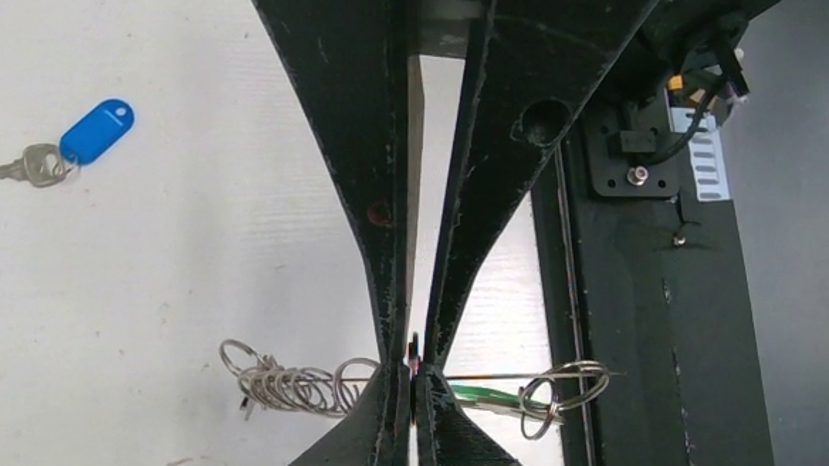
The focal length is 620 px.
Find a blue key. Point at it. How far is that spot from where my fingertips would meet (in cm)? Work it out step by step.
Where the fingertips would meet: pixel (414, 378), depth ≈ 14.9 cm
Blue key: pixel (105, 125), depth ≈ 36.5 cm
Forward = object depth - fingertip depth = 36.5 - 14.9 = 21.6 cm
Right of the fingertips ≈ -18.7 cm
Down from the fingertips ≈ -12.4 cm
Total distance = √(forward² + right² + down²) = √(21.6² + (-18.7)² + (-12.4)²) = 31.1 cm
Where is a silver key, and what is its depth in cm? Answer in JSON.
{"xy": [39, 168], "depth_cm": 35.6}
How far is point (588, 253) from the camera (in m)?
0.43
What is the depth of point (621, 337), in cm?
42.0
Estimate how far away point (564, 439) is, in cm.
39.7
